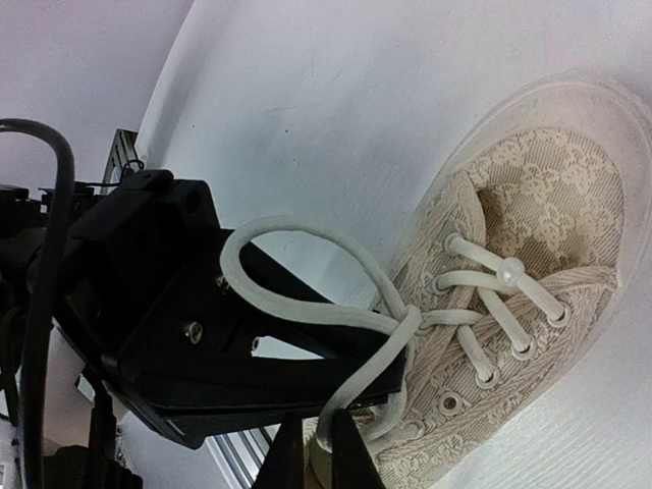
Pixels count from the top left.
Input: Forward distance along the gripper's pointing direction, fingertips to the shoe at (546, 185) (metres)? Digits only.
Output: 0.044
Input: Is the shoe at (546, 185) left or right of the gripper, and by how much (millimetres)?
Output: 80 right
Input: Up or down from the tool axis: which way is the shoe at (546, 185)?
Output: up
